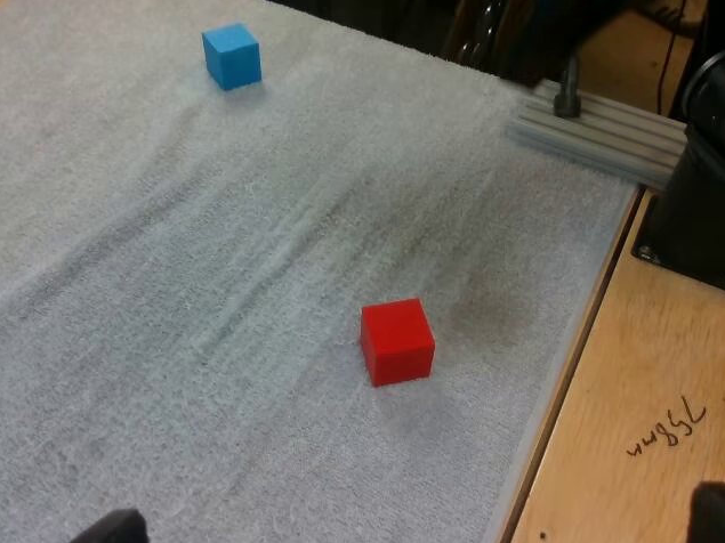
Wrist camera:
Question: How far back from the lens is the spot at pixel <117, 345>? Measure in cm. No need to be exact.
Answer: 44 cm or so.

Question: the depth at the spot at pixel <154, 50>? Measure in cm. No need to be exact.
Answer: The depth is 68 cm.

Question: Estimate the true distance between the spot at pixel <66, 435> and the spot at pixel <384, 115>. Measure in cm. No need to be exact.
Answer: Best guess: 40 cm.

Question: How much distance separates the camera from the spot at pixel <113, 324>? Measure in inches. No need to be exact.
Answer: Roughly 18 in from the viewpoint.

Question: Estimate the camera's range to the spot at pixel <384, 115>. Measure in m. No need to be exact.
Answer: It's about 0.66 m away.

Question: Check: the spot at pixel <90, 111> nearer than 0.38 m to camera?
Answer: No.

